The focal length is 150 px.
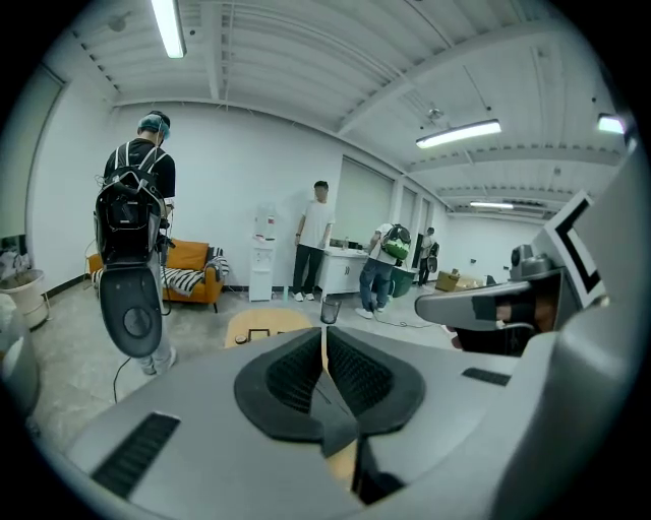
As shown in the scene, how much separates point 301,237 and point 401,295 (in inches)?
83.68

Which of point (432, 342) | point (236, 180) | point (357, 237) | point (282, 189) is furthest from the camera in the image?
point (357, 237)

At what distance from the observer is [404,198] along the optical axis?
3386mm

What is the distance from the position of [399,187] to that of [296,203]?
2.414 metres

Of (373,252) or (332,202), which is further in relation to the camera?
(332,202)

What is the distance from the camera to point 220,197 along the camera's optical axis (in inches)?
64.45

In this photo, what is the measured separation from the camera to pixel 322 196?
1.909 m

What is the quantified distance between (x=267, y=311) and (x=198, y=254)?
1308 millimetres

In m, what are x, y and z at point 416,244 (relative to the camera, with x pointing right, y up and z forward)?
(2.485, 0.357, 3.780)

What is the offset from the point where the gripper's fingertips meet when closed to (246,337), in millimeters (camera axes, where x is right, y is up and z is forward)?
(-391, -343, 545)

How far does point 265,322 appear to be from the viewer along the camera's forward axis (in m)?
0.818

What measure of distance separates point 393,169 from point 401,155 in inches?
15.61

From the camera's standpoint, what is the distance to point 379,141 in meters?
2.210

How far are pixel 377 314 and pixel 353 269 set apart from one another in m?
0.714

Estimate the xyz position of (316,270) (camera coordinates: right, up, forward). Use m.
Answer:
(-0.113, -0.191, 2.173)

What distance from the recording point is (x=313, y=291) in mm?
2292

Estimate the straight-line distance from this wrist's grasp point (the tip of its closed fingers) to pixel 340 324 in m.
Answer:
1.674

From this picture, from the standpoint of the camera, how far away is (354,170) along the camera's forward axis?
2627 millimetres

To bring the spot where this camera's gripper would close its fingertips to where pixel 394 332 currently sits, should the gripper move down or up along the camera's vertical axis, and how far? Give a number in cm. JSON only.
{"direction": "down", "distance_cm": 81.2}

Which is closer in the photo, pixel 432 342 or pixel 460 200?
pixel 432 342

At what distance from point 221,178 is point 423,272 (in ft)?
15.312

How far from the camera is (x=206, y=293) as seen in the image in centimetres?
126.8

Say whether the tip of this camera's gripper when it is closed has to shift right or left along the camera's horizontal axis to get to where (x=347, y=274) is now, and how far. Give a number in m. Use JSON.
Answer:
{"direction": "right", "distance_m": 0.314}

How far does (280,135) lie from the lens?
5.911 feet

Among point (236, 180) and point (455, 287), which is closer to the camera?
point (236, 180)

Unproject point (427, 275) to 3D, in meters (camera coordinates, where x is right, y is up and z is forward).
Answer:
(2.755, -0.494, 3.638)

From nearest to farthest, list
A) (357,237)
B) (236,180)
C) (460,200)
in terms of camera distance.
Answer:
(236,180), (357,237), (460,200)
